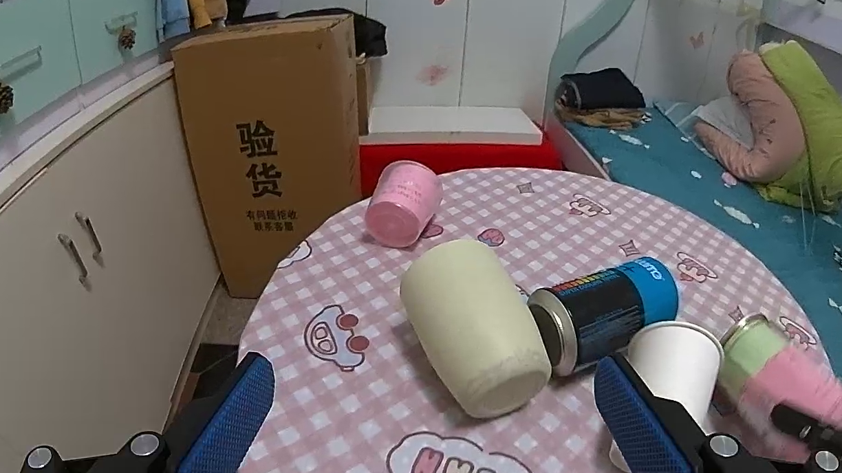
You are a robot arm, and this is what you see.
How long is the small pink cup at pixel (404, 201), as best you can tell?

approx. 8.6 centimetres

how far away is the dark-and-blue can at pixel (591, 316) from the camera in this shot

approx. 25.4 centimetres

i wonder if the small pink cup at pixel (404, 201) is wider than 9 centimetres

nope

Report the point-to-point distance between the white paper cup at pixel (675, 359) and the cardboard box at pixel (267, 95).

approx. 96.2 centimetres

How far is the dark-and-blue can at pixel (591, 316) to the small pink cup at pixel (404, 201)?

approx. 19.5 centimetres

